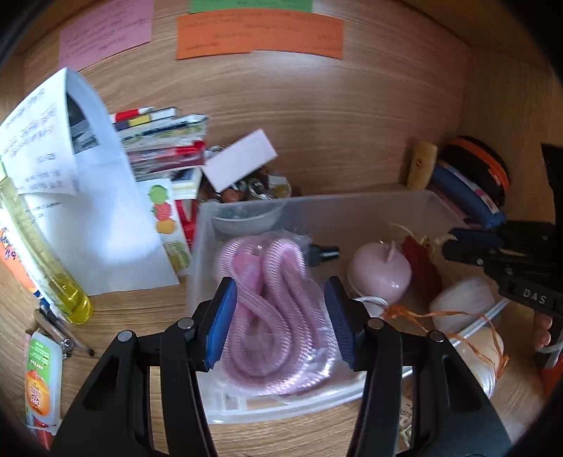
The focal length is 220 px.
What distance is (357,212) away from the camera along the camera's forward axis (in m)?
0.211

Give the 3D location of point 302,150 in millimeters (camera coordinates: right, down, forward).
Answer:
(29, -109, 292)

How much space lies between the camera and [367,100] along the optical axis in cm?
26.4

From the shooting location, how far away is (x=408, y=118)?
0.974 feet

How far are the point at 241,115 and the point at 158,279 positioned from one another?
21.3cm

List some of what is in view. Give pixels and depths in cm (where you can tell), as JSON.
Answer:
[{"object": "yellow tube", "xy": [42, 246]}, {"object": "pink apple-shaped candle", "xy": [380, 271], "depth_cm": 16.8}, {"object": "small bottle", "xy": [42, 369]}, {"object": "clear plastic bin", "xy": [352, 207]}, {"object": "bagged pink braided cord", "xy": [274, 309]}]

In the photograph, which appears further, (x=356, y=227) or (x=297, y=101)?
(x=297, y=101)

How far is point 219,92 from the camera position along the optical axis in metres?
0.214

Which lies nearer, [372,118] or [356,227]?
[356,227]

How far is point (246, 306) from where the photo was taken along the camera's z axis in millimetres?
126

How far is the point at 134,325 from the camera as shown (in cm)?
16.0

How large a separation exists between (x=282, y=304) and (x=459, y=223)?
0.202m

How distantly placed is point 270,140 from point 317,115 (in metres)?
0.073

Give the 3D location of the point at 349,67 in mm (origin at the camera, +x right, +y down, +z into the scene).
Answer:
(93, -220, 226)

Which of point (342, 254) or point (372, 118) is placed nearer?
point (342, 254)

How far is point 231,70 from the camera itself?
7.87 inches

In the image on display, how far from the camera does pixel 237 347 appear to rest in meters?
0.106

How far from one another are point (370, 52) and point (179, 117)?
10.67 inches
